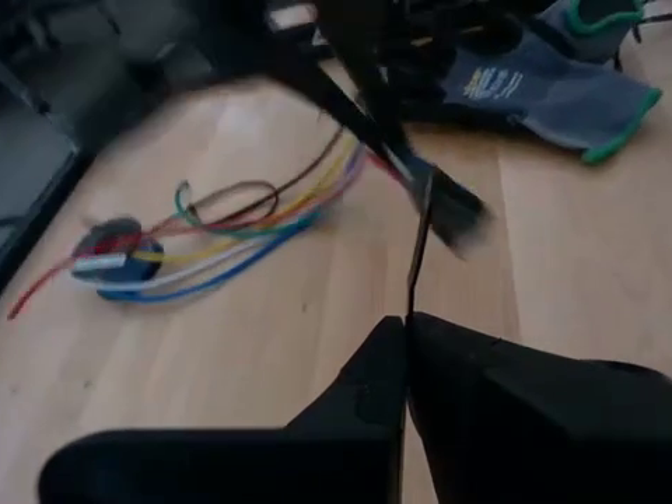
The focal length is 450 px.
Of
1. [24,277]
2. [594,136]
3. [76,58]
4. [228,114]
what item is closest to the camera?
[594,136]

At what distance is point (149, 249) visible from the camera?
1.325 feet

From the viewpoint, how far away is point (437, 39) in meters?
0.411

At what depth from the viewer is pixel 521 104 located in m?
0.348

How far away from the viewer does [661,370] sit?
22.1 cm

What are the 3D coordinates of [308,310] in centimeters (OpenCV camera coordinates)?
(-1.9, 4.1, 32.3)

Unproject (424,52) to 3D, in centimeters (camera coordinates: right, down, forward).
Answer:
(8.2, -18.3, 41.1)

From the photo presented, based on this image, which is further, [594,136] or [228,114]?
[228,114]

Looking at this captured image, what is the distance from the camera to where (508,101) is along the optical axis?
13.94 inches

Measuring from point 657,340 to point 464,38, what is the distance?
299 millimetres

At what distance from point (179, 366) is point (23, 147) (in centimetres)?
305.2

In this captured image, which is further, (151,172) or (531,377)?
(151,172)

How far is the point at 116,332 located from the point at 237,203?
148 mm

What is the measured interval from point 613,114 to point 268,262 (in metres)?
0.285

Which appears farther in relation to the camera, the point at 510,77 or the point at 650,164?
the point at 510,77

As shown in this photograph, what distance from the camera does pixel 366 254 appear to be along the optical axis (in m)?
0.339

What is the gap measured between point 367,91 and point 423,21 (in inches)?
11.90

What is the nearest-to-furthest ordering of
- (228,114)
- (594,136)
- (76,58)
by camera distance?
1. (594,136)
2. (228,114)
3. (76,58)

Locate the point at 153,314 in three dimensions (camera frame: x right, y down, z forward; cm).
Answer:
(-14.5, 5.0, 37.3)

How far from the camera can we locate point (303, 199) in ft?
1.316

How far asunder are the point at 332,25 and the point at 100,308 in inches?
12.85

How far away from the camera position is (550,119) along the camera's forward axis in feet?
1.096

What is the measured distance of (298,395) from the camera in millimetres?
284
